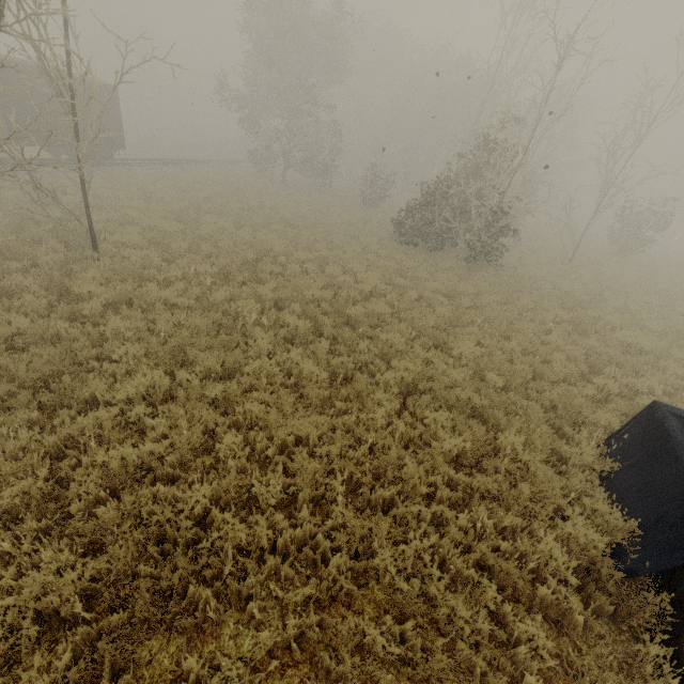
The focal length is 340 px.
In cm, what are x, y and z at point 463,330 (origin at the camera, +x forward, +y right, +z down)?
(1007, 357, -33)

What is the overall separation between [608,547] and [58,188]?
2312cm

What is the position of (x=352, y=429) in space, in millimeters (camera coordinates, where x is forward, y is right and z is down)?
(6160, 183, 1569)

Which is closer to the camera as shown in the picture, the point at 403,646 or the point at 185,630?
the point at 185,630

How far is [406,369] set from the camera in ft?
26.5

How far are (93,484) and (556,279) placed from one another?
20443 mm

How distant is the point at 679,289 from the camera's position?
1952cm

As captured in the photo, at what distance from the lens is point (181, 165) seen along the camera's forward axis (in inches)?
1212

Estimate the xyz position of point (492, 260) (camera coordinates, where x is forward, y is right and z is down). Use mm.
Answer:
(16703, 7334, -3993)

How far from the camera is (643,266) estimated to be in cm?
2530

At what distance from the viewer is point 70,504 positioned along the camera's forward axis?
438 cm

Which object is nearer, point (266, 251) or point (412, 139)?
point (266, 251)

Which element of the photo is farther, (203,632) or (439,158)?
(439,158)

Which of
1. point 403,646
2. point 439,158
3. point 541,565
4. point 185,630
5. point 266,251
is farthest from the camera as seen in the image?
point 439,158

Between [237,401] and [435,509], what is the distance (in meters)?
3.56

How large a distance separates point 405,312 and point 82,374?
337 inches

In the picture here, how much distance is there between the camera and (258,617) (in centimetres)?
344

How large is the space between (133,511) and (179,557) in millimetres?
894

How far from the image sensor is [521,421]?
22.7ft

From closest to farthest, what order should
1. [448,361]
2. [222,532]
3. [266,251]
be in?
[222,532] < [448,361] < [266,251]

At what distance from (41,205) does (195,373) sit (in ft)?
25.7

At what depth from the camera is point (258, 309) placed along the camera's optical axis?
29.0ft
